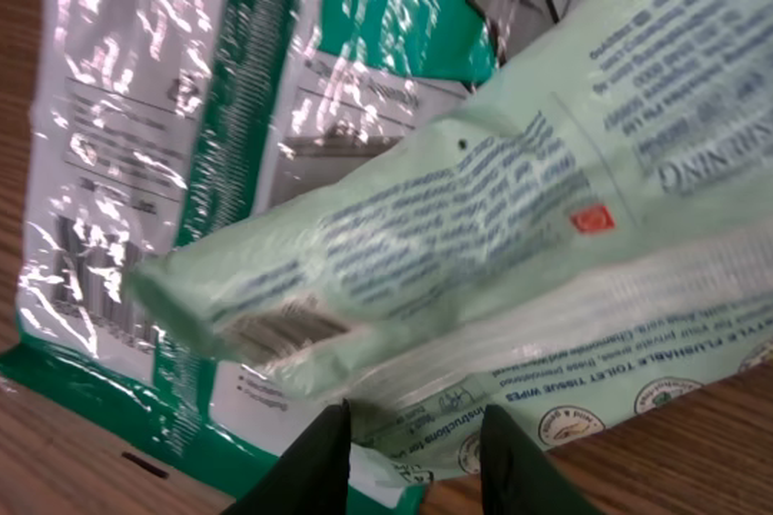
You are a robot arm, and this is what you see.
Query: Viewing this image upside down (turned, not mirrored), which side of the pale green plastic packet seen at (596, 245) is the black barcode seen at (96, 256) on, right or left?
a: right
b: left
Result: a
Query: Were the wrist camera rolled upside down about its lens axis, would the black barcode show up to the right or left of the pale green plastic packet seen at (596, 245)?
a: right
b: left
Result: a
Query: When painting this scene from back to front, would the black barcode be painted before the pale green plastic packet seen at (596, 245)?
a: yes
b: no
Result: a
